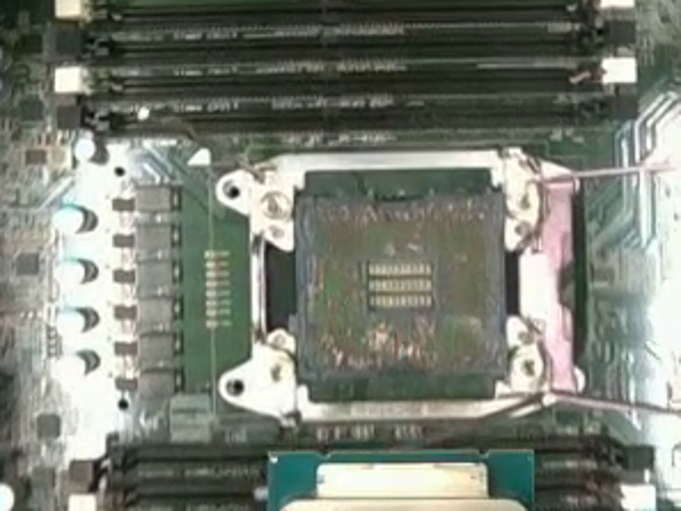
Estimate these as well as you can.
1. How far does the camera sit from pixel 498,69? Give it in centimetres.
25.8 centimetres.
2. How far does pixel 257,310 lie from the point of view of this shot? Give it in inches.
10.2 inches.
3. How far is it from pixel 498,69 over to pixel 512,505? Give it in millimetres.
147 millimetres.
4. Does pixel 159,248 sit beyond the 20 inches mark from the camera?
Nope.
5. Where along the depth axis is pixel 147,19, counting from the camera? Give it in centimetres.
25.7 centimetres.
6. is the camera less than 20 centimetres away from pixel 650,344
Nope.
